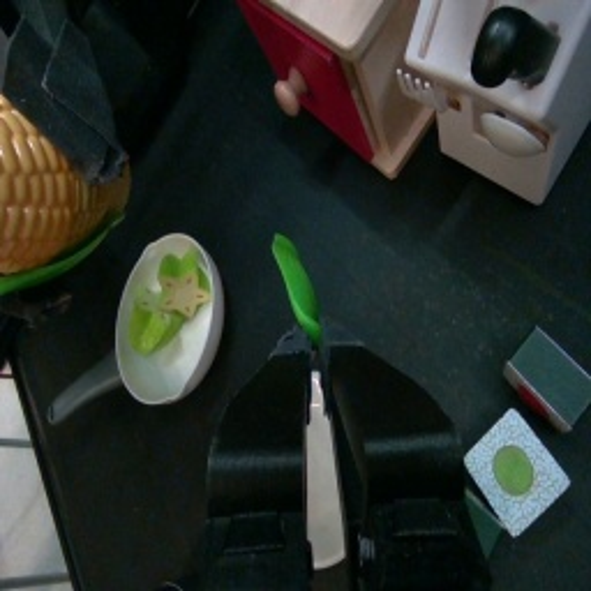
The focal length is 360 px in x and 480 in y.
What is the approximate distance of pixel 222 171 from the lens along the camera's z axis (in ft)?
1.138

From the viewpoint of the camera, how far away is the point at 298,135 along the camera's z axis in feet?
1.037

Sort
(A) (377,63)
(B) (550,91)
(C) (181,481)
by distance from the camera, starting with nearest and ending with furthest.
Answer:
1. (B) (550,91)
2. (A) (377,63)
3. (C) (181,481)

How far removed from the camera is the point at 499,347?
0.716 ft

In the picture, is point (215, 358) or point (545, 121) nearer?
point (545, 121)

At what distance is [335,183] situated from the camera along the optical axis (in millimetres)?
292

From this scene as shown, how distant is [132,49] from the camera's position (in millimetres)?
374

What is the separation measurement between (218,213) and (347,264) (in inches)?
5.37

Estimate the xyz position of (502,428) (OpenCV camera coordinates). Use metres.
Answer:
(0.112, 0.055, 0.197)

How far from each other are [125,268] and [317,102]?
24.3 centimetres

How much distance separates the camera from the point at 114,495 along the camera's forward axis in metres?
0.333

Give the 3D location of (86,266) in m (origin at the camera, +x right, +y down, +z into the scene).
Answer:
(-0.244, -0.024, 0.417)

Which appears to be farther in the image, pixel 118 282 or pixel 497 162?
pixel 118 282

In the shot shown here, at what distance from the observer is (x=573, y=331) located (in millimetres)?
204

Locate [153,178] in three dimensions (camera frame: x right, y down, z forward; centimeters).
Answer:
(-15.6, -9.3, 39.1)

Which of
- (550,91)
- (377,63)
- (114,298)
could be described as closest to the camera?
(550,91)

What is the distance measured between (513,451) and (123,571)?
1.036 ft

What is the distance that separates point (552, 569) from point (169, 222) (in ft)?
1.172

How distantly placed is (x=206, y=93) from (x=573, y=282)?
1.125 ft

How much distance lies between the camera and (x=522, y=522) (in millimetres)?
182

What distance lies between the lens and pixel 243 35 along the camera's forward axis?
373 millimetres

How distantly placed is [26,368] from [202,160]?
0.969ft
